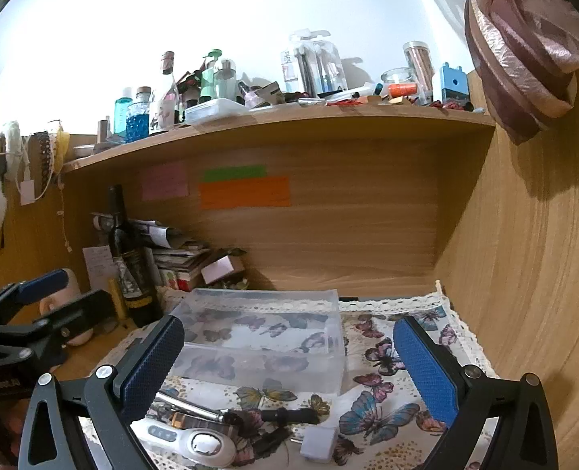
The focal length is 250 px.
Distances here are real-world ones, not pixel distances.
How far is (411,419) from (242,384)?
0.219 m

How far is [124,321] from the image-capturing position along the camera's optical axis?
1.468 ft

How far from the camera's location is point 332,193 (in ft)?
1.631

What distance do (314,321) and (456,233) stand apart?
31.0 centimetres

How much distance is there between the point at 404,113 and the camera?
0.246m

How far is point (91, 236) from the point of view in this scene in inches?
17.74

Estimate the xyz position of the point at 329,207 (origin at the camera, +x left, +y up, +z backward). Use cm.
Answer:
(-8.2, 5.7, -50.5)

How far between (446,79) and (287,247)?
45.2cm

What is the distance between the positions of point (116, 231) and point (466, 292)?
636mm

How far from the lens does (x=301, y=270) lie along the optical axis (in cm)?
54.7

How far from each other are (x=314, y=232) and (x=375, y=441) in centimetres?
40.6

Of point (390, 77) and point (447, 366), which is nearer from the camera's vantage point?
point (447, 366)

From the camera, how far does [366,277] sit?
0.527 m

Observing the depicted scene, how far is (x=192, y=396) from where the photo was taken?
0.263 metres

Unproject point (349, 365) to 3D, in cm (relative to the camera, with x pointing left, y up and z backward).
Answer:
(-8.6, -18.6, -31.5)

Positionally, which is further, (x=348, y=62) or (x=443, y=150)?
(x=348, y=62)

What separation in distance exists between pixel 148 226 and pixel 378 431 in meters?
0.510

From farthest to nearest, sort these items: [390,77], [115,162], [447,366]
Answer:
[115,162] > [390,77] > [447,366]

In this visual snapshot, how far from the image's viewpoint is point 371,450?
0.174m

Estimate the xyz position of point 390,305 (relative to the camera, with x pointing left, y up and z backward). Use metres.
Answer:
(-0.200, -0.137, -0.448)

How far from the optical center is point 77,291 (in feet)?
1.168

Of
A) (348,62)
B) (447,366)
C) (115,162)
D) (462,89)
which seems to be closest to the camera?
(447,366)
